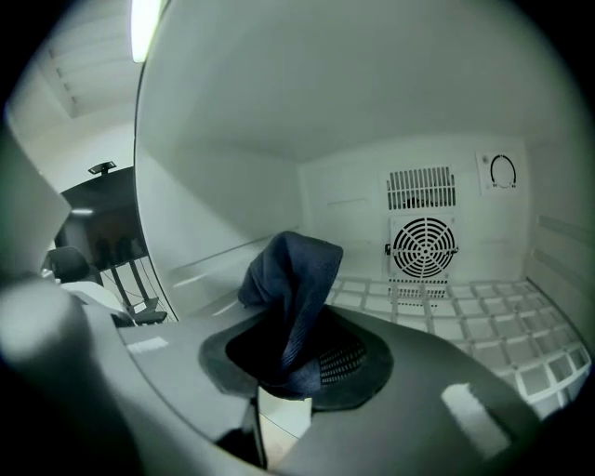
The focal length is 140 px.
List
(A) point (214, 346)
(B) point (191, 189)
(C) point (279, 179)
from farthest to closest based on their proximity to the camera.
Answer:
(C) point (279, 179)
(B) point (191, 189)
(A) point (214, 346)

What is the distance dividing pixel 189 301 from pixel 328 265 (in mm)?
118

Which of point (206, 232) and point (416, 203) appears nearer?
point (206, 232)

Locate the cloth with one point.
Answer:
(292, 279)

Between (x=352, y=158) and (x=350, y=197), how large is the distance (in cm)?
5.3

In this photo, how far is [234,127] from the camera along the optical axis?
8.5 centimetres

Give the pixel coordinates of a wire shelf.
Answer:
[464,316]

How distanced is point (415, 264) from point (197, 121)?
257 mm

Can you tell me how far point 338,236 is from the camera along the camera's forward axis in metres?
0.21

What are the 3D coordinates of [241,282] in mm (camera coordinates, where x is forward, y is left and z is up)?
(137, 64, -50)

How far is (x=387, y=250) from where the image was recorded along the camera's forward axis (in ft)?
0.57

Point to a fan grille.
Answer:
(423, 246)

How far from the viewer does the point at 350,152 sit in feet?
0.55

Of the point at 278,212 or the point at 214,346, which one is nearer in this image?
the point at 214,346

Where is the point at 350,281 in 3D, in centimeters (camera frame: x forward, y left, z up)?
(21.5, -7.7, -7.5)

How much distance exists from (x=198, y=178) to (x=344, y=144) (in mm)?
166

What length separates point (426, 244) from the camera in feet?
0.46

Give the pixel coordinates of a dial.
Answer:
(501,170)

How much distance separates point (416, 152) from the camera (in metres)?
0.13

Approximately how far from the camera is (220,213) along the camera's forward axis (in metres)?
0.12

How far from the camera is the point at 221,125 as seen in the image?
0.252 ft
